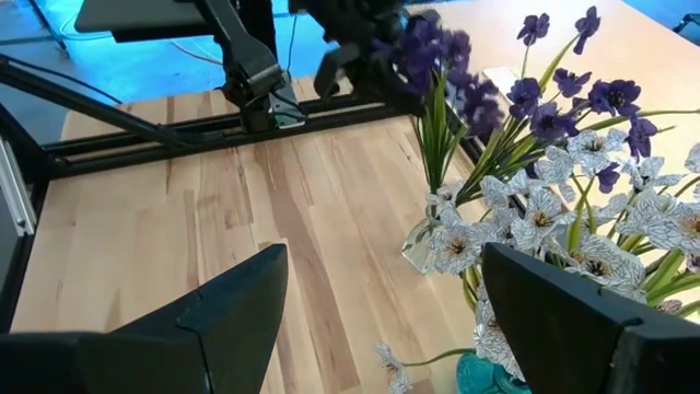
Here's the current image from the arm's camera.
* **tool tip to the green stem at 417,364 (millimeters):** 393
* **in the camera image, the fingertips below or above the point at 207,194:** below
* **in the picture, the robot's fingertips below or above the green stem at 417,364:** above
